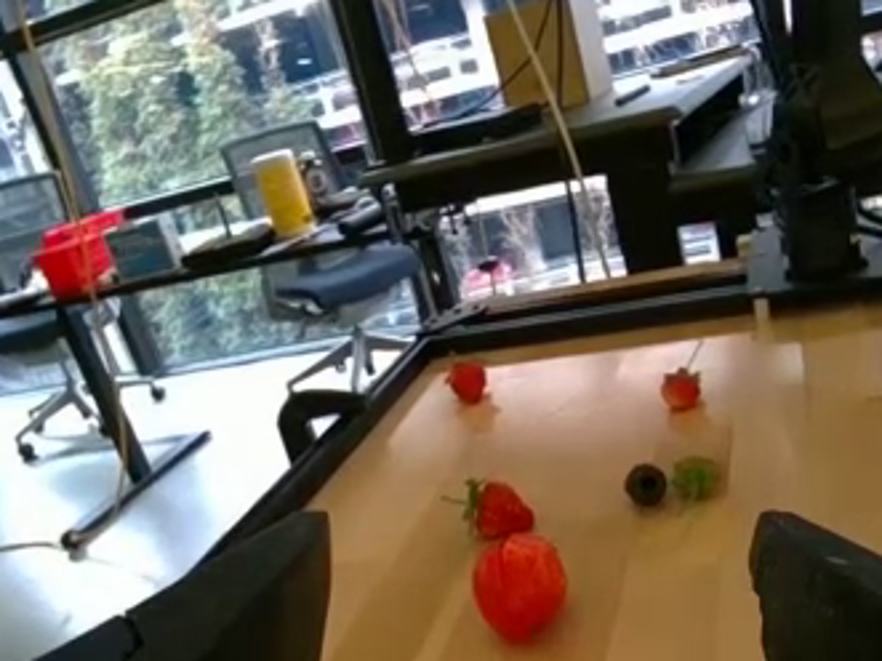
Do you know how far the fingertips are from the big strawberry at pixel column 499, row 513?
Roughly 388 mm
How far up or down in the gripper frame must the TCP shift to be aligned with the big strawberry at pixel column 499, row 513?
Down 172 mm
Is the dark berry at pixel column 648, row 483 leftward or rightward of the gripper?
Right
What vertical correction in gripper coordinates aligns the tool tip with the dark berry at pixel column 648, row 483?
Down 161 mm
